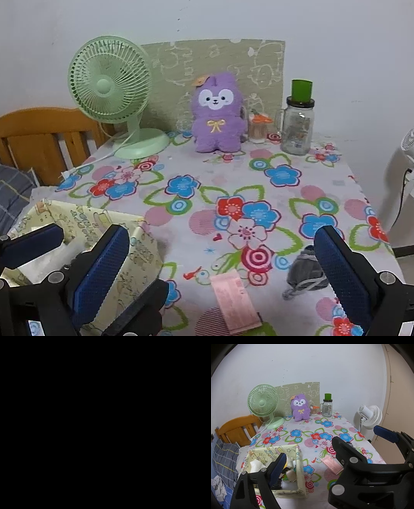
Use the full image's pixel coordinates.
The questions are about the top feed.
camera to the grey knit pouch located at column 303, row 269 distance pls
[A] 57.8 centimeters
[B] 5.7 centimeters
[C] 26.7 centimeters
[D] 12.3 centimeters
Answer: C
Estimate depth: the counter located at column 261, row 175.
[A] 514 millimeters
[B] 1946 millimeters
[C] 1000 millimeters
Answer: A
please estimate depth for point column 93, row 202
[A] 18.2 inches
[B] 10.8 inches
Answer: A
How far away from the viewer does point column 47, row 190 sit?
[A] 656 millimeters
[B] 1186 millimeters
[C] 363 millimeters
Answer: A
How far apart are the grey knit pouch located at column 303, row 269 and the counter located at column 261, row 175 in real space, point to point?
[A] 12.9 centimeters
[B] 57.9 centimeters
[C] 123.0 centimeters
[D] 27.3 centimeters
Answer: D
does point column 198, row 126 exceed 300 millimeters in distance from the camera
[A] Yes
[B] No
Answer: A
